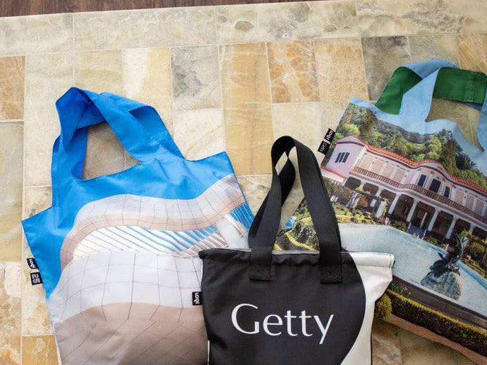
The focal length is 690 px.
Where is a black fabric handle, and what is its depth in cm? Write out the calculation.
Pixel: (314, 207)
Opposite edges: (291, 136), (322, 282)
Span in pixels = √((322 − 291)² + (282 − 136)²) = 149 px
Physical span ≈ 27.3 cm
Distance from the camera = focal length × physical span / span in pixels = 690 × 27.3 / 149 = 126.4 cm
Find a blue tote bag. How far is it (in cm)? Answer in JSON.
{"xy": [129, 250], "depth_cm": 125.1}
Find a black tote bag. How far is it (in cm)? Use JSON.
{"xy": [289, 346], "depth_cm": 120.4}
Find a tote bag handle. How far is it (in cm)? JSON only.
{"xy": [464, 90], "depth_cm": 142.5}
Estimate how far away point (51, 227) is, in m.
1.324
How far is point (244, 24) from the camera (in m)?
1.487
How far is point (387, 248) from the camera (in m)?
1.253
